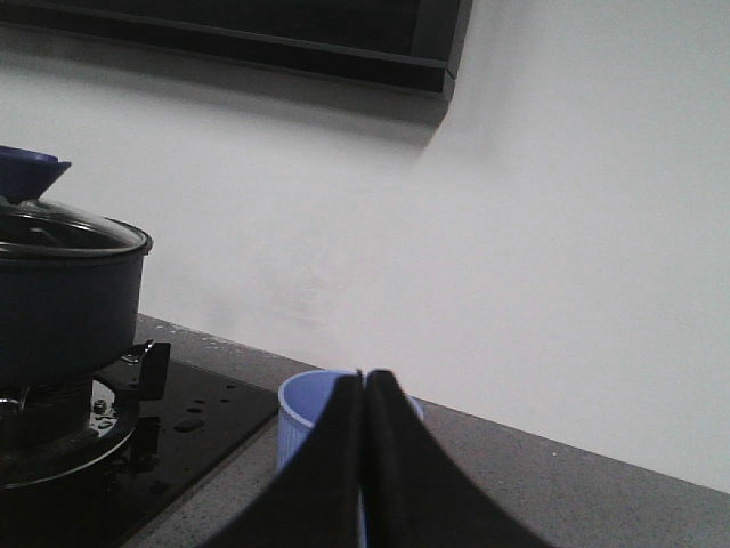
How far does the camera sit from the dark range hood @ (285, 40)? 20.5 inches
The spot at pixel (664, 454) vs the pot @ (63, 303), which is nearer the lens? the pot @ (63, 303)
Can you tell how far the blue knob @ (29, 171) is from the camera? 14.4 inches
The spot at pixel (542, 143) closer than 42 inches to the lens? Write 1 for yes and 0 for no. 1
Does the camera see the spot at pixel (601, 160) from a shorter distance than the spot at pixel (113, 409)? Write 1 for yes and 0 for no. 0
